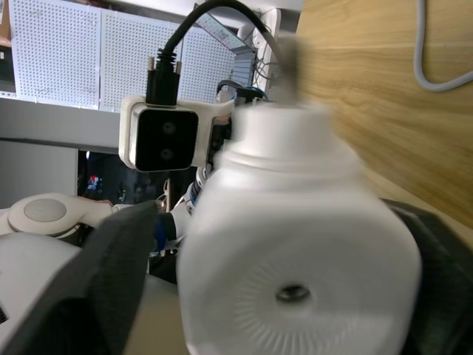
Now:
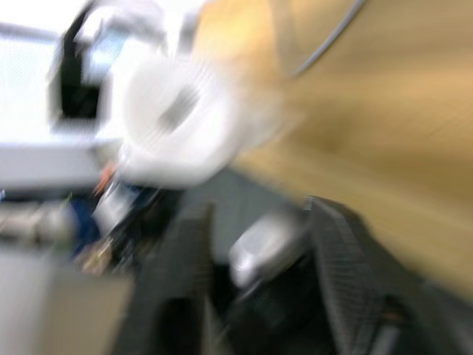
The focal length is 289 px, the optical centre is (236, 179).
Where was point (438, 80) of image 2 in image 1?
out of view
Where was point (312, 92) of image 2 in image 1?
[451, 124]
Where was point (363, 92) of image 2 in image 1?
out of view
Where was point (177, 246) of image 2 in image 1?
on the gripper
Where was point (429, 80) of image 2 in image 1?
out of view
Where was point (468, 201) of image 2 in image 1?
out of view
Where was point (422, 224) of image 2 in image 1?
out of view
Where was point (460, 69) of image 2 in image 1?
out of view
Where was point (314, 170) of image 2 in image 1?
hidden
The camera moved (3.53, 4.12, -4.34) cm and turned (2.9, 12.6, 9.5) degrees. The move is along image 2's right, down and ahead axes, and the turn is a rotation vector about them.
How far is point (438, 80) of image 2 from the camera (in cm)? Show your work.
Match in image 1: out of view, so can't triangulate
Depth by eye ~ 22.0 cm
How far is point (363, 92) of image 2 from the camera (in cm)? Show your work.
Match in image 1: out of view, so can't triangulate
Depth by eye ~ 28.1 cm
